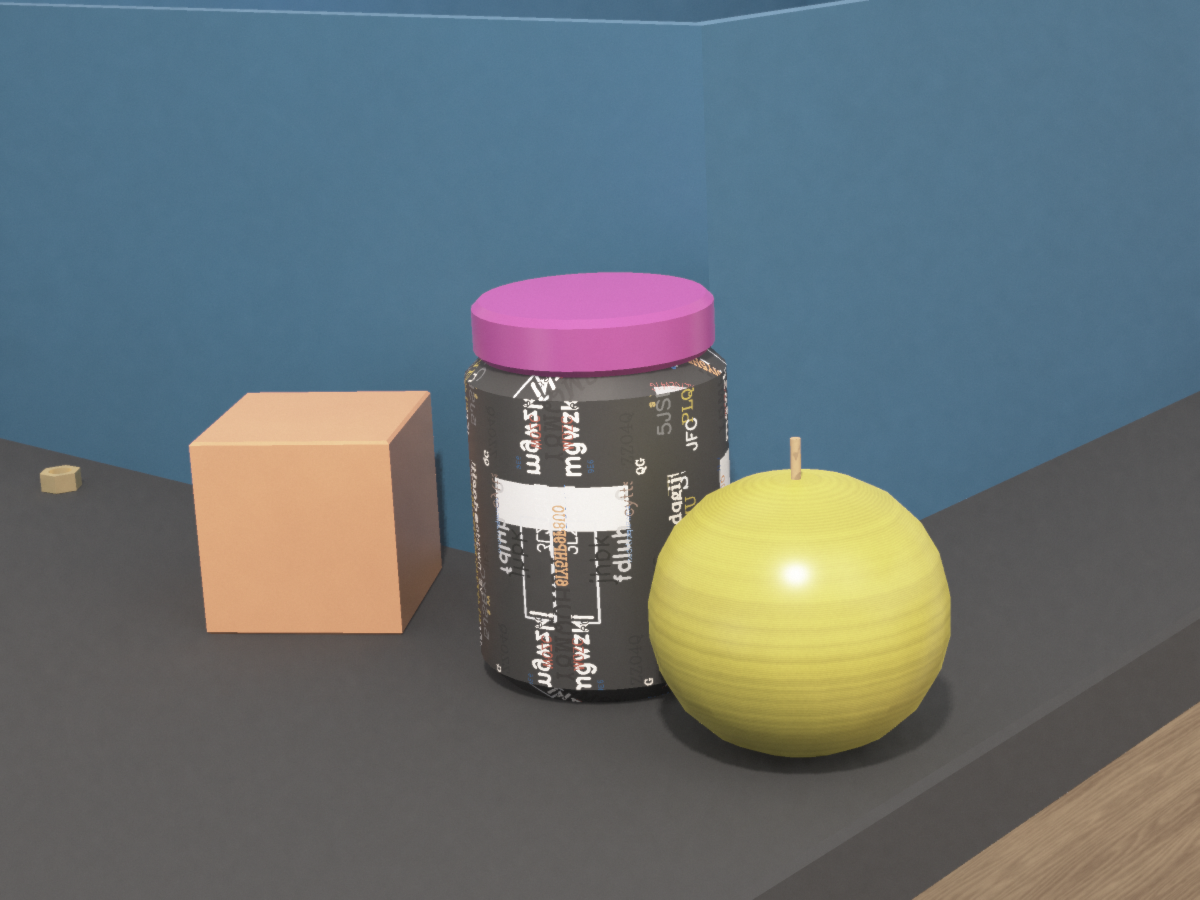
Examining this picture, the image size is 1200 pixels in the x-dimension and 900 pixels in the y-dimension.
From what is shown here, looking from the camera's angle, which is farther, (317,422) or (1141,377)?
(1141,377)

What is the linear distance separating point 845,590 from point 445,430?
0.227 m

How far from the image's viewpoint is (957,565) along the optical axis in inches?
26.96

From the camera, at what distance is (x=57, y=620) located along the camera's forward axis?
0.672 m

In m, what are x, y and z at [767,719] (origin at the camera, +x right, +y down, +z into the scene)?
(0.039, 0.063, 0.524)

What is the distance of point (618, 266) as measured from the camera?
64.7 cm

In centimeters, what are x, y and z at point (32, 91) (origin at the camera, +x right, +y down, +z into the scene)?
(-20.8, -13.1, 81.6)

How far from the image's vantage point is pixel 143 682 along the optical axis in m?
0.619

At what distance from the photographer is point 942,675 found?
1.962 feet

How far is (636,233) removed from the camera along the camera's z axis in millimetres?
640

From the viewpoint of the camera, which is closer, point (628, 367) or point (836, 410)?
point (628, 367)

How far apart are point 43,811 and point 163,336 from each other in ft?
0.953

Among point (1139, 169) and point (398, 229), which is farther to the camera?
point (1139, 169)

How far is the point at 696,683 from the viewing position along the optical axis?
0.530 m

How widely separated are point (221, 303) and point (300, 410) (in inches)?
4.66

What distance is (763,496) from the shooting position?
1.750ft

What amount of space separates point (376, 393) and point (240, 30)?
0.139 m
